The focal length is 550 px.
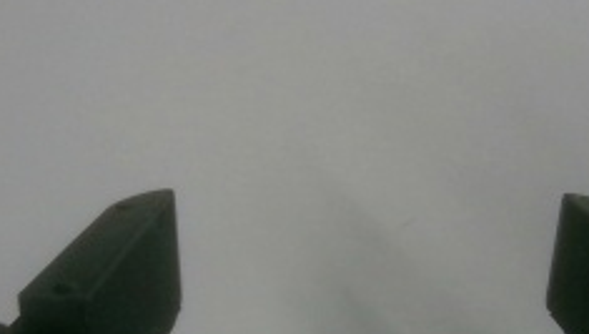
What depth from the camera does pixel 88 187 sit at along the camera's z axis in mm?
200

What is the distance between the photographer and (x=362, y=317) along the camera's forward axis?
167mm

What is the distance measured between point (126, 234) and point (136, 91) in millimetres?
146

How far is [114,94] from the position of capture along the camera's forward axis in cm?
21.9

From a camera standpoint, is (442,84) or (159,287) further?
(442,84)

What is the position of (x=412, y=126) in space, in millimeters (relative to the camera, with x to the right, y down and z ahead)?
(43, -14, 197)

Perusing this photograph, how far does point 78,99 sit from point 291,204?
9.8 centimetres

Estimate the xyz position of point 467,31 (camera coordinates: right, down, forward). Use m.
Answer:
(0.068, -0.053, 0.215)

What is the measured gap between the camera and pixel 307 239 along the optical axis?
18.1cm

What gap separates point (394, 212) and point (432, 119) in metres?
0.040

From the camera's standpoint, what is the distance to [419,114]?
0.199 meters

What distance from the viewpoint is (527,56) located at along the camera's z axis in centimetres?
20.6

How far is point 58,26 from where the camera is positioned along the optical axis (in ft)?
0.786

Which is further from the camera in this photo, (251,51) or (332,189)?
(251,51)

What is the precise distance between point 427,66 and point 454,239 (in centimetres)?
7.1

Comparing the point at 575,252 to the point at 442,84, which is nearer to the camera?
the point at 575,252

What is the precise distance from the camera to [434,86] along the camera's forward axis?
204 millimetres

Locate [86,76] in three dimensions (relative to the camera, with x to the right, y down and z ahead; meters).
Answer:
(-0.084, -0.036, 0.225)

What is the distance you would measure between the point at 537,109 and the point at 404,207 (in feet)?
0.206

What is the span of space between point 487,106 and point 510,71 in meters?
0.019

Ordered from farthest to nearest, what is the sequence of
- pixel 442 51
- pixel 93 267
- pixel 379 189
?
pixel 442 51
pixel 379 189
pixel 93 267

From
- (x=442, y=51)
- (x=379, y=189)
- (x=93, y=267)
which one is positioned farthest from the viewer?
(x=442, y=51)

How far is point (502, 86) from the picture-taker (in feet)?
0.659
